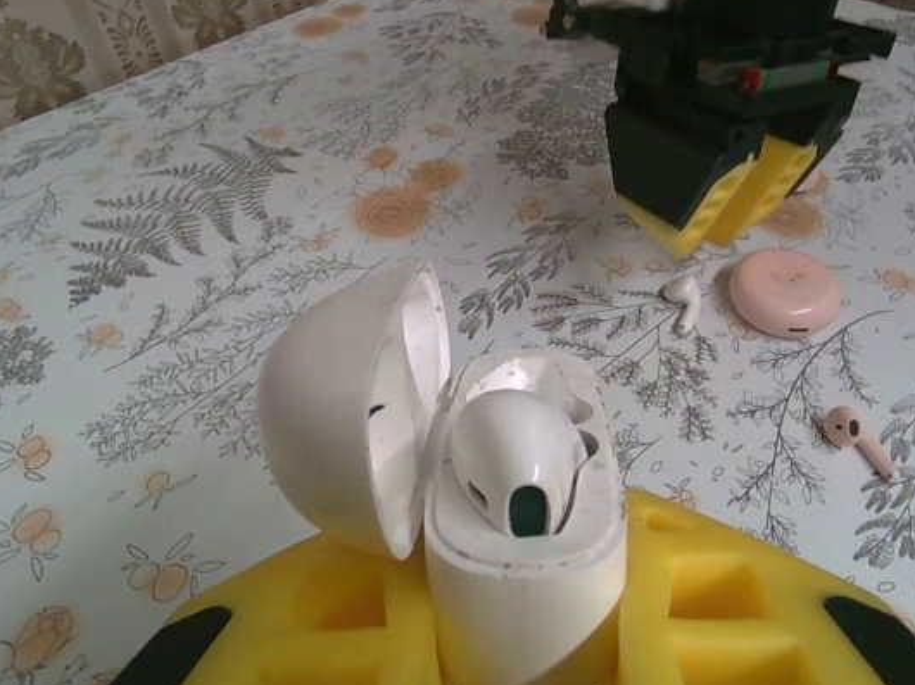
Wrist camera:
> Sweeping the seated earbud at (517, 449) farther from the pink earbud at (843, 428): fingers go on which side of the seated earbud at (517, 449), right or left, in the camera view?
right
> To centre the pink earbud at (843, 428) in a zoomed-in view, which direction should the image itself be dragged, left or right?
left
